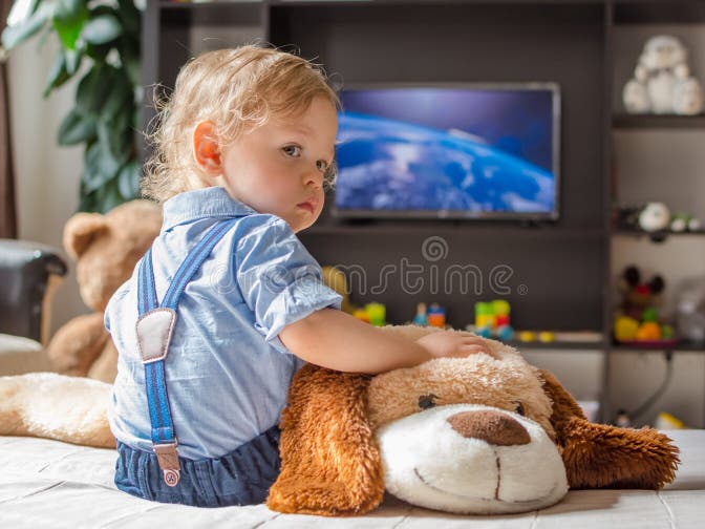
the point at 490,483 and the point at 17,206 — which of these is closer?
the point at 490,483

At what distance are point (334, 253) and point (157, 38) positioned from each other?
3.37ft

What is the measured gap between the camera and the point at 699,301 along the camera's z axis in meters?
3.32

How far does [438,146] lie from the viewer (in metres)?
3.43

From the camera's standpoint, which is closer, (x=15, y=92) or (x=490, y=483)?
(x=490, y=483)

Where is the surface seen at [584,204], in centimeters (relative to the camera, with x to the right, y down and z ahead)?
(88, -23, 349)

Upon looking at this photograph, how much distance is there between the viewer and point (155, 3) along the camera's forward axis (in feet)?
11.0

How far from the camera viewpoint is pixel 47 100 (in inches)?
158

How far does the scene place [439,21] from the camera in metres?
3.53

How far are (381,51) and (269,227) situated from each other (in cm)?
286

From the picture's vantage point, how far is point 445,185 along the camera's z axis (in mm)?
3401

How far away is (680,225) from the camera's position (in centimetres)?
313

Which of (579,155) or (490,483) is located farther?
(579,155)

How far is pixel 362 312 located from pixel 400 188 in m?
0.48

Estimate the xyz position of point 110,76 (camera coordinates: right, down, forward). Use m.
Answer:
(-0.93, -0.73, 3.59)

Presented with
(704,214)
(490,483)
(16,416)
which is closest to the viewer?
(490,483)

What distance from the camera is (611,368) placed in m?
3.40

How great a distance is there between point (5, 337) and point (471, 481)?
1453mm

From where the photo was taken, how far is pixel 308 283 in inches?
32.3

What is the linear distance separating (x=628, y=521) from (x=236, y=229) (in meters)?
0.43

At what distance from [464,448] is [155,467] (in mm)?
324

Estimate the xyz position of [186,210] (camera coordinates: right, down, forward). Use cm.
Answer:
(-17, -5, 94)

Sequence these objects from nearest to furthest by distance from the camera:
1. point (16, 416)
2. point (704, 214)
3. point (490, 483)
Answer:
point (490, 483) < point (16, 416) < point (704, 214)
